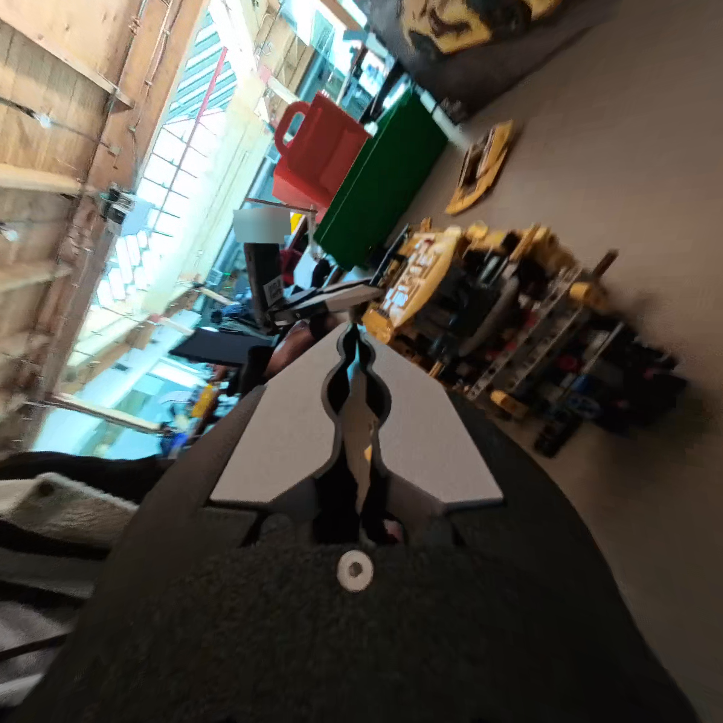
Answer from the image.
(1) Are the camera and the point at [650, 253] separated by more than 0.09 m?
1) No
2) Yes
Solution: 2
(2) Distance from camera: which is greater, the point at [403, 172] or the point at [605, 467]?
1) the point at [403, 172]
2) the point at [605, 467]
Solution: 1
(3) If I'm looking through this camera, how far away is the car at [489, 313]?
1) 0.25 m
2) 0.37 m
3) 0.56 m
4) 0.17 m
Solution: 4
